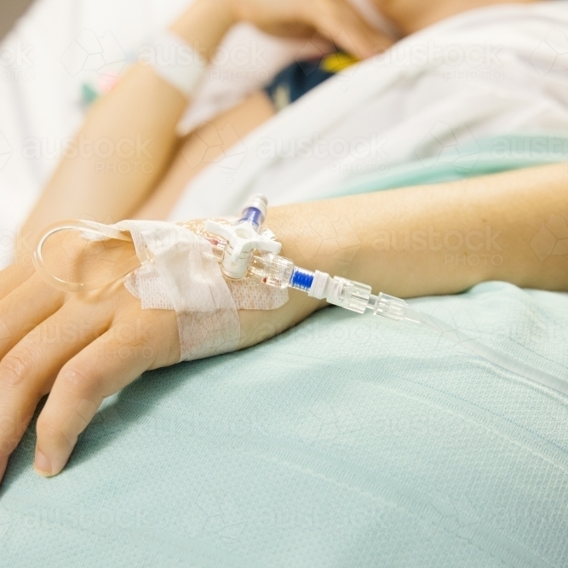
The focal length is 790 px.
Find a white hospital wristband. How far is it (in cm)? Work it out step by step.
Pixel: (174, 61)
Endpoints: (148, 41), (201, 82)
Size in the image = sqrt((201 - 148)**2 + (82 - 41)**2) = 67 px
Actual size ~ 4.8 cm
Depth = focal length * actual size / size in the image = 790 * 4.8 / 67 = 56.6 cm
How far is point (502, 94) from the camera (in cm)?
44.7
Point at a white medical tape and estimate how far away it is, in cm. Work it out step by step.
Pixel: (191, 287)
Endpoints: (114, 224), (240, 329)
Size in the image = sqrt((240 - 114)**2 + (329 - 224)**2) = 164 px
Actual size ~ 6.5 cm
Depth = focal length * actual size / size in the image = 790 * 6.5 / 164 = 31.3 cm
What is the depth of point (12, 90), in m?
0.689
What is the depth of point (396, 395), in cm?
29.1
